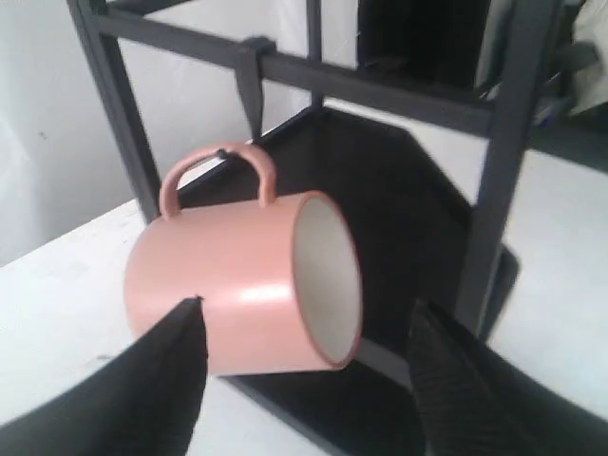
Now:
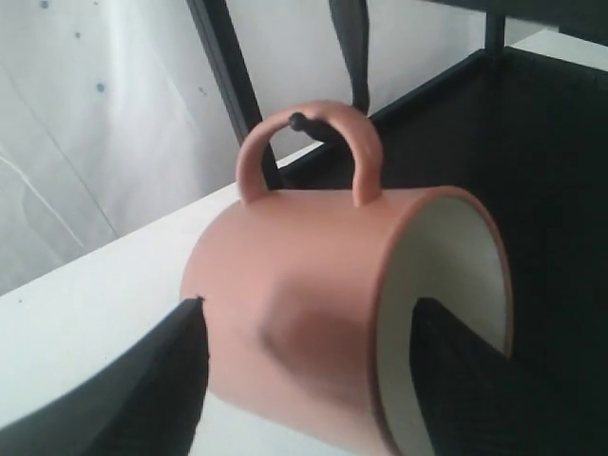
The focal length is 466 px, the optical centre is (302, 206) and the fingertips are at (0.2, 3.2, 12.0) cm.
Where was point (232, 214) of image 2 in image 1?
[158, 229]
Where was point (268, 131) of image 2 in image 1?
[191, 162]
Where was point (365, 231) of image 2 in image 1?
[275, 222]
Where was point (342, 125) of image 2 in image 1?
[249, 156]
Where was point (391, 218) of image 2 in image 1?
[290, 213]
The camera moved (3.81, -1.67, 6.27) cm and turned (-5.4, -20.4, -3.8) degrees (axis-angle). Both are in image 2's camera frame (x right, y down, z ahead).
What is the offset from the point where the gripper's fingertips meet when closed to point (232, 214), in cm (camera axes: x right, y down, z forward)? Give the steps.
Same point in image 1: (158, 229)
Lens distortion: small
Corrected for the turn = (158, 229) rotated by (5.4, 20.4, 3.8) degrees = (329, 181)
Shift in x = 329 − 232 = 97 px
Pixels from centre = 329 − 302 = 27 px
Depth = (focal length × move right − pixels from centre × move ahead) / shift = (466 × 3.81 − 27 × 6.27) / 97 = (1775.46 − 169.29) / 97 = 1606.17 / 97 = 16.6 cm
Right of the camera = (x − centre x) × depth / focal length = (232 − 302) × 16.6 / 466 = -2.5 cm
Down from the camera = (y − centre y) × depth / focal length = (214 − 206) × 16.6 / 466 = 0.3 cm
Offset = (right, down, depth) − fingertips = (-2.5, 0.3, 16.6) − (0.2, 3.2, 12.0) = (-2.7, -2.9, 4.6) cm
Is that point where the fingertips would close? no
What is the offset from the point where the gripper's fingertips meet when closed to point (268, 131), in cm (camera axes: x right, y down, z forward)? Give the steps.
Same point in image 1: (191, 162)
Lens distortion: small
Corrected for the turn = (191, 162) rotated by (5.4, 20.4, 3.8) degrees = (364, 116)
Shift in x = 364 − 268 = 96 px
Pixels from centre = 364 − 302 = 62 px
Depth = (focal length × move right − pixels from centre × move ahead) / shift = (466 × 3.81 − 62 × 6.27) / 96 = (1775.46 − 388.74) / 96 = 1386.72 / 96 = 14.4 cm
Right of the camera = (x − centre x) × depth / focal length = (268 − 302) × 14.4 / 466 = -1.1 cm
Down from the camera = (y − centre y) × depth / focal length = (131 − 206) × 14.4 / 466 = -2.3 cm
Offset = (right, down, depth) − fingertips = (-1.1, -2.3, 14.4) − (0.2, 3.2, 12.0) = (-1.3, -5.5, 2.4) cm
Is that point where the fingertips would close? no
